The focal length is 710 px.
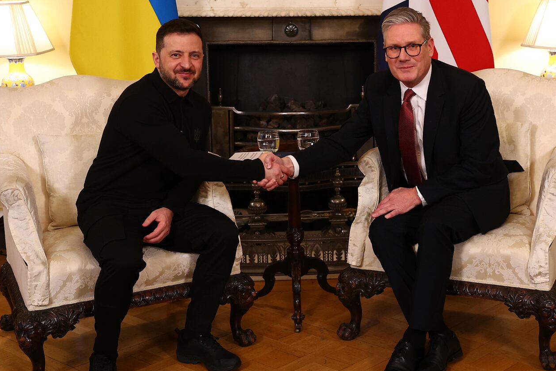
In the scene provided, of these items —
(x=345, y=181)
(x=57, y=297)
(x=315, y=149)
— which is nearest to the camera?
(x=57, y=297)

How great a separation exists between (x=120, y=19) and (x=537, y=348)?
7.84ft

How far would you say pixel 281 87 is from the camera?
13.4ft

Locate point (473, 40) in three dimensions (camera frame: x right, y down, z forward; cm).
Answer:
(98, -73, 355)

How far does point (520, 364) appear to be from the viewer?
2.47m

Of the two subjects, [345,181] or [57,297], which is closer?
[57,297]

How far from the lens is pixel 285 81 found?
4096 mm

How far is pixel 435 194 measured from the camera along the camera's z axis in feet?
8.09

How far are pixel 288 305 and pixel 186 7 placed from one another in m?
1.72

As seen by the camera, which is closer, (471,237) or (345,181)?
(471,237)

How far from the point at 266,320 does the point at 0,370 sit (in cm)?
102

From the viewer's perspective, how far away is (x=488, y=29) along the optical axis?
3.57 metres

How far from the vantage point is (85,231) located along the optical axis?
2397 millimetres

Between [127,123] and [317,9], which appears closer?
[127,123]

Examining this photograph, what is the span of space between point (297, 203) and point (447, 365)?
0.83 meters

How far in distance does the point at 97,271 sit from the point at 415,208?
1.11m

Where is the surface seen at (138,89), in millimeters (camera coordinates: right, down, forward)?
(-489, -337, 2501)

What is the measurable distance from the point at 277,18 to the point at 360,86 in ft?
2.09

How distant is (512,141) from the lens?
2742 mm

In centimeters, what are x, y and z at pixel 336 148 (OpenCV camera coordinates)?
(23, -14, 274)

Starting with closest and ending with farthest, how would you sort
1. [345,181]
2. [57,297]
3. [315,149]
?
[57,297], [315,149], [345,181]

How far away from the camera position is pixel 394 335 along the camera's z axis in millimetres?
2750

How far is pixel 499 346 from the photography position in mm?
2622
